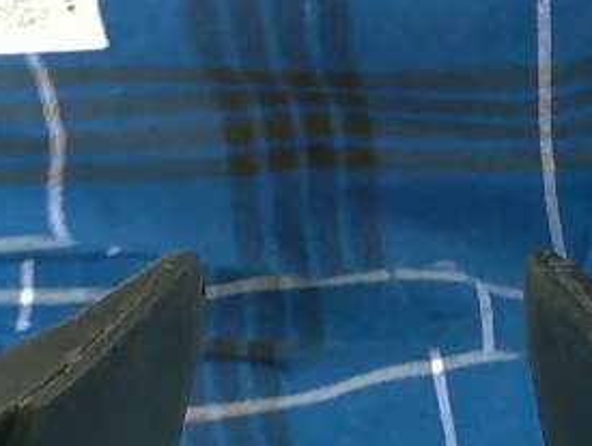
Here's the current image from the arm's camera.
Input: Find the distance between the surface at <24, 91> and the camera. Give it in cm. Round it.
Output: 22 cm
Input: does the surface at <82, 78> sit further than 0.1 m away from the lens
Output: yes
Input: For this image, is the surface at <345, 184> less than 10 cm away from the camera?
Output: no
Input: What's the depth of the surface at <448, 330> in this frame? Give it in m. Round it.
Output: 0.23 m
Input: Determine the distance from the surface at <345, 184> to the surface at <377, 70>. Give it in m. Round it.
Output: 0.03 m
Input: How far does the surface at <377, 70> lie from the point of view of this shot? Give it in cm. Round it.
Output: 20 cm
